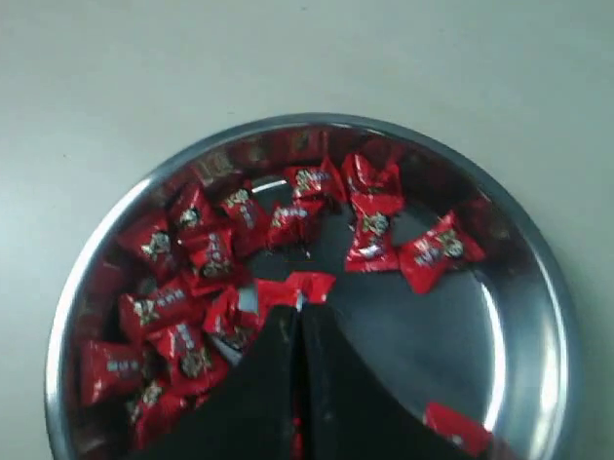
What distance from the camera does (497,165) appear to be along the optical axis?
292 millimetres

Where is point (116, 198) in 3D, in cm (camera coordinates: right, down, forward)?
(-11.6, -1.9, 29.3)

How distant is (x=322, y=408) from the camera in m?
0.07

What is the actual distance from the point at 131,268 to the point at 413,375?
15.6cm

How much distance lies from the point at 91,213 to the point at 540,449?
26.1cm

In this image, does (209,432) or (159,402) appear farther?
(159,402)

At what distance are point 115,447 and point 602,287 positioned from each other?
25.6 centimetres

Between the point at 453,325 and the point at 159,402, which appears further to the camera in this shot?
the point at 453,325

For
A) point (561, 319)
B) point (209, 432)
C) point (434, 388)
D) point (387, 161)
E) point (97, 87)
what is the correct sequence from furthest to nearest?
point (97, 87)
point (387, 161)
point (434, 388)
point (561, 319)
point (209, 432)

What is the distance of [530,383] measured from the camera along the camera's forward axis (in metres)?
0.22

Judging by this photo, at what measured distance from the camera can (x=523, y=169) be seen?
29.0cm

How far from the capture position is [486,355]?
9.69 inches

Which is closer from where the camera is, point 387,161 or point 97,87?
point 387,161

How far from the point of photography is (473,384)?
0.24m

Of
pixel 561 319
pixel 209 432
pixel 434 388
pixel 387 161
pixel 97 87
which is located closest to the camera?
pixel 209 432

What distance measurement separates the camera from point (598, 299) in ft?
0.85

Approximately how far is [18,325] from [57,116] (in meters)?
0.14

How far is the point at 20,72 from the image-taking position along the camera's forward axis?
33.6 centimetres

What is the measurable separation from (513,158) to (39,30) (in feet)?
1.12

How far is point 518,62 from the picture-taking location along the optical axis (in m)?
0.32

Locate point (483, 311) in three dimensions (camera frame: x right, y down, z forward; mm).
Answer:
(92, 42, 254)

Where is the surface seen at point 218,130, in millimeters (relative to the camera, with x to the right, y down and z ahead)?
(-57, -65, 310)

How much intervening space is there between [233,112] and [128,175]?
0.08 metres
